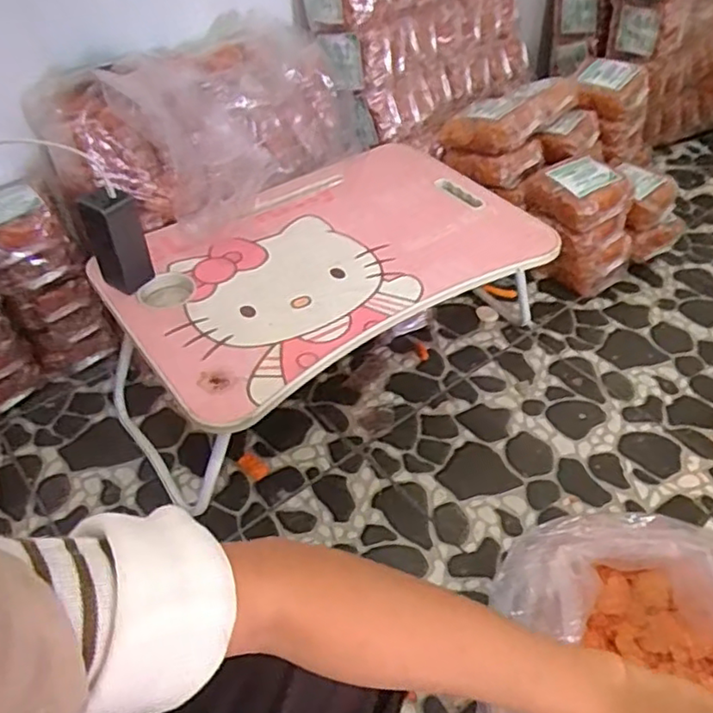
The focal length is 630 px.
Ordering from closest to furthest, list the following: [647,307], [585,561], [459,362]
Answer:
[585,561] → [459,362] → [647,307]

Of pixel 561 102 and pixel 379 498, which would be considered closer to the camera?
pixel 379 498

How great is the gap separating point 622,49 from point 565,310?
0.619m

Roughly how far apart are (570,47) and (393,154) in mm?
687

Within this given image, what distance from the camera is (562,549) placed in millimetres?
607

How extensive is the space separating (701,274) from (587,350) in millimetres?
332

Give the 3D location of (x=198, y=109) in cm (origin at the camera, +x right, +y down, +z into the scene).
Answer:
(-19.5, -30.4, 77.2)

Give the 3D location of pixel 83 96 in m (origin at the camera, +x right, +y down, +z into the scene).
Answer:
(-0.326, -0.310, 0.745)

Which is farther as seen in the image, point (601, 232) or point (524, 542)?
point (601, 232)

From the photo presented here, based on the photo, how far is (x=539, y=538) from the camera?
24.08 inches

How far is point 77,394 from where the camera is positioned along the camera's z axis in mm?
940

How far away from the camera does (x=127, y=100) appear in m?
0.740

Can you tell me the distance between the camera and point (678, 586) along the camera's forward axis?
0.617 meters

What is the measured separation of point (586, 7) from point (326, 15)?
2.345 ft

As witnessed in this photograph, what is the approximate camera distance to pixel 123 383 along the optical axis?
3.051 feet

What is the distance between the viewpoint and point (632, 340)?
108.4cm

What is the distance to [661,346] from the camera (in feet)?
3.529

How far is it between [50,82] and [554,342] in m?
0.842

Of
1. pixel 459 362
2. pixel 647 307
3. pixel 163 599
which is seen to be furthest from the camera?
pixel 647 307

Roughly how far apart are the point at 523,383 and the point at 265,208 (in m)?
0.490

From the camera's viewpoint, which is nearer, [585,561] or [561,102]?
[585,561]

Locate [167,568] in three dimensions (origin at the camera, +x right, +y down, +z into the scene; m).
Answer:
(-0.084, 0.095, 0.279)

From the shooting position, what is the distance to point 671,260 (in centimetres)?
122.1
